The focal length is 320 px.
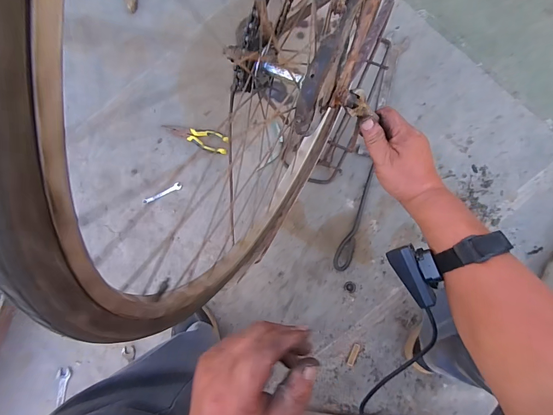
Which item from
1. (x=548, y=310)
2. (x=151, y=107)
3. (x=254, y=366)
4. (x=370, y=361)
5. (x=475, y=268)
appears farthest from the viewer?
(x=151, y=107)

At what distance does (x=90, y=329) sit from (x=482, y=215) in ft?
2.50

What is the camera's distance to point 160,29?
34.95 inches

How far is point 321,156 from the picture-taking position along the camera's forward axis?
2.449ft

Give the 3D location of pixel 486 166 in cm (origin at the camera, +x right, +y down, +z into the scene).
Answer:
(47.5, -9.2, 72.4)

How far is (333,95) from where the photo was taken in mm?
351

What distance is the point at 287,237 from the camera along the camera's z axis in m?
0.77

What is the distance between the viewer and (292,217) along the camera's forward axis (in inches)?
30.60

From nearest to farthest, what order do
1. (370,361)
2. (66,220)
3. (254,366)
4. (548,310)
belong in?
(66,220), (254,366), (548,310), (370,361)

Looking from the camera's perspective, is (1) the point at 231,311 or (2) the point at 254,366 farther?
(1) the point at 231,311

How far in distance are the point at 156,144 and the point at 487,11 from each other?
2.886 ft

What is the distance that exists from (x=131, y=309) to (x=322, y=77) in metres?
0.28

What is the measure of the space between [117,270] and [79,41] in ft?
2.07

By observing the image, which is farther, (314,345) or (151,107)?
(151,107)

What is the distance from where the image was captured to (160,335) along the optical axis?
2.708ft

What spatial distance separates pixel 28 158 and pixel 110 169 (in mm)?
804

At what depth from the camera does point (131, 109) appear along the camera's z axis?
856 millimetres

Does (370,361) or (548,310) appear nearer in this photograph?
(548,310)

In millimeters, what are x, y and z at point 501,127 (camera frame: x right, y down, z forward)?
(518, -184, 736)

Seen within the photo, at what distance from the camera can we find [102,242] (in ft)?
2.75

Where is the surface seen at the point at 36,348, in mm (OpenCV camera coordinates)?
(-610, 357, 814)

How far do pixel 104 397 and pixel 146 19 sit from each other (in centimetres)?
91.0

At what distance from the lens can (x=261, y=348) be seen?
9.11 inches
